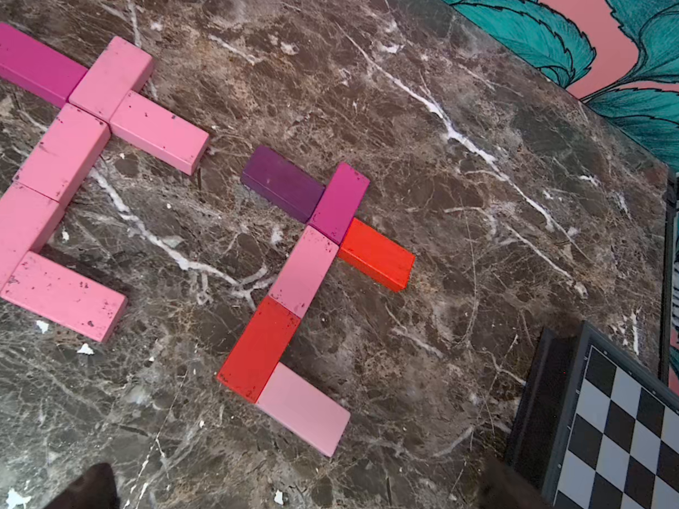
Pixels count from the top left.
**Which side of the fingers is the checkerboard plate at [620, 444] on, and how far over? A rough figure will do. Reply in plain English.**
Laterally, the checkerboard plate at [620, 444] lies away from the gripper tips by 25 cm right.

**Suppose you drive the end effector forward by 7 cm. Would you still come up short of the checkerboard plate at [620, 444]? Reply YES or NO.**
YES.

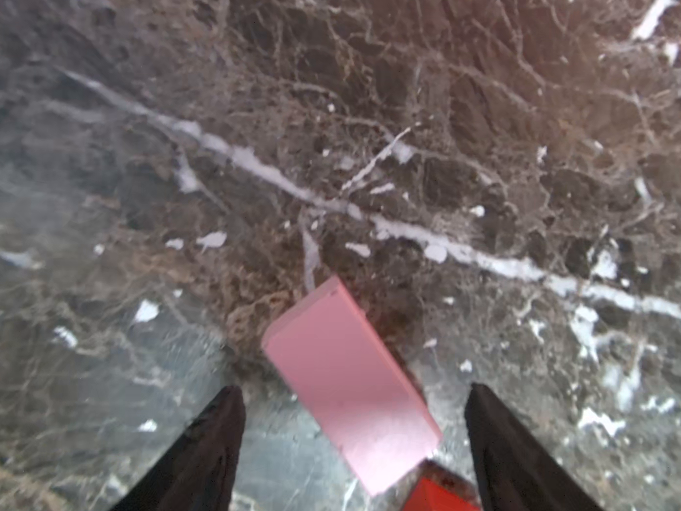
**Which side of the fingers is the red block at [441, 500] on, and how far over? A rough figure will do. Reply in plain English.**
Laterally, the red block at [441, 500] lies away from the gripper tips by 3 cm right.

